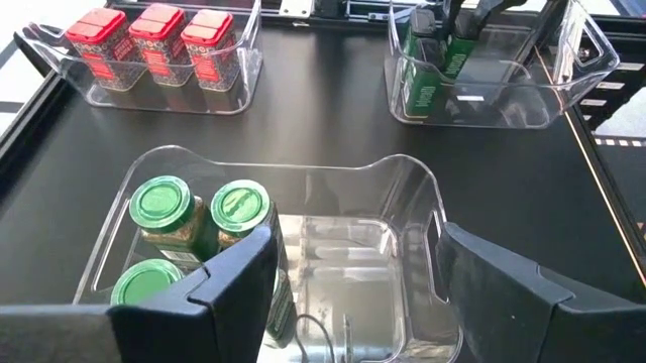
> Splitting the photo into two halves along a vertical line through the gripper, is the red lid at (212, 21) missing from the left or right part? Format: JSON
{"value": "right"}
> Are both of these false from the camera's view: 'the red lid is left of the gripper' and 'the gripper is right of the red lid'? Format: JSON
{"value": "no"}
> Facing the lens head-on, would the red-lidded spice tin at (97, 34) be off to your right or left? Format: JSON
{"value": "right"}
